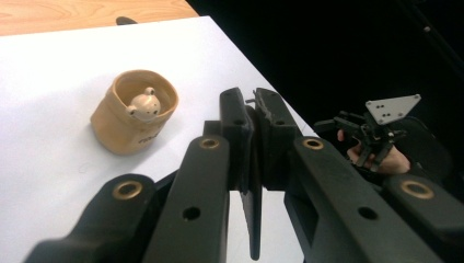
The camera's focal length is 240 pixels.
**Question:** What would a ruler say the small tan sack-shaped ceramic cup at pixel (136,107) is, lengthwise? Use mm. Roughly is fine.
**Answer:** 107 mm

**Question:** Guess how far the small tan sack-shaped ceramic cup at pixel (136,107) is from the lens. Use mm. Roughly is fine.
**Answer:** 227 mm

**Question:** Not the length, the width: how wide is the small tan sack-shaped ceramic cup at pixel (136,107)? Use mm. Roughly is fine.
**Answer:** 68 mm

